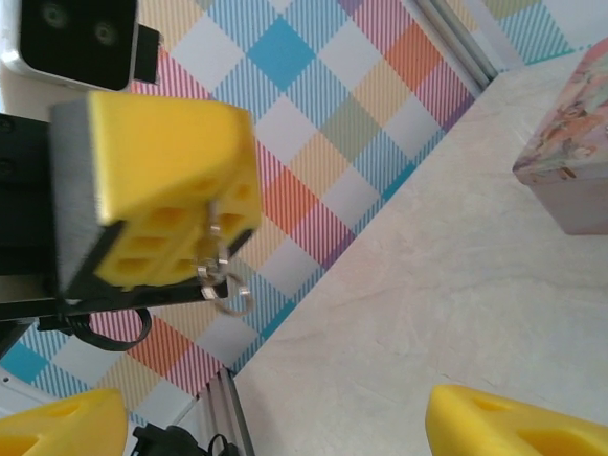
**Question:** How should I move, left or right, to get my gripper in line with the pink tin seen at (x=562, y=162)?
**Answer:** right

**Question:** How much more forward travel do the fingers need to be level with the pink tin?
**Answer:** 25.6 cm

